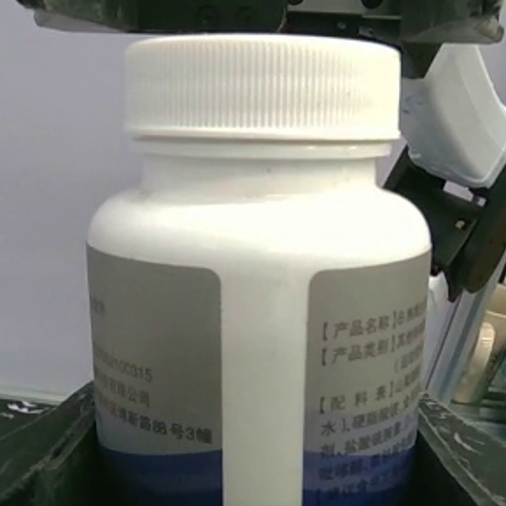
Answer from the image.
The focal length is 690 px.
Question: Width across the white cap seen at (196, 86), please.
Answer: Maybe 12 mm.

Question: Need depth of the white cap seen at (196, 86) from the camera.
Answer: I'd estimate 80 mm.

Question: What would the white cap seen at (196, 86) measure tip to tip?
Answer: Around 35 mm, longest side.

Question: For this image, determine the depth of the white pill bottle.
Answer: Around 78 mm.

